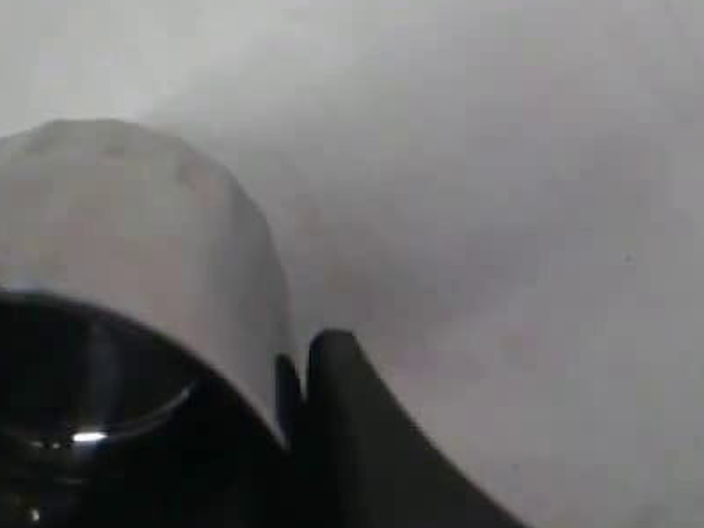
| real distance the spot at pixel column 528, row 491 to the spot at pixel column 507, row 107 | 8 centimetres |
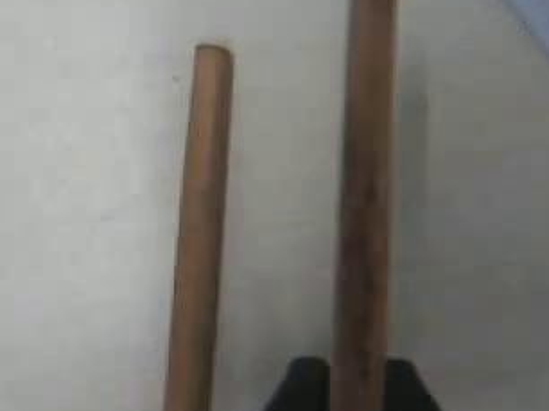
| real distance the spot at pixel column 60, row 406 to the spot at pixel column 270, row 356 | 3 centimetres |
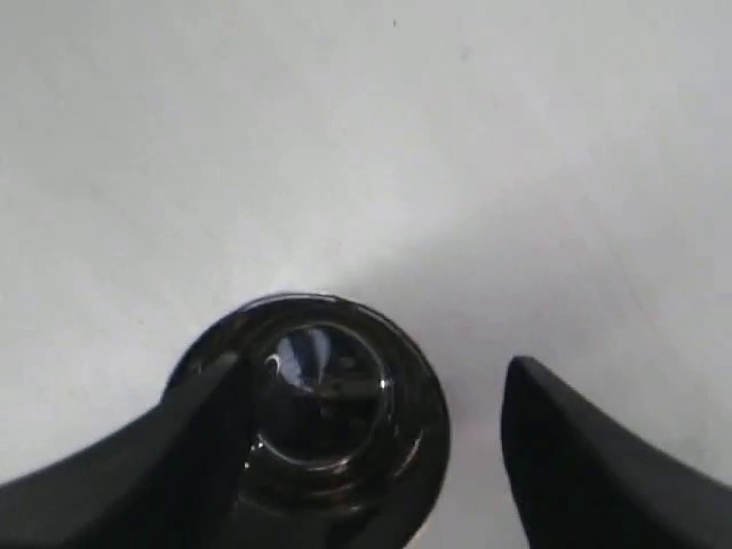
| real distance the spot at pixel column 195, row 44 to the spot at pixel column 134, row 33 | 2 centimetres |
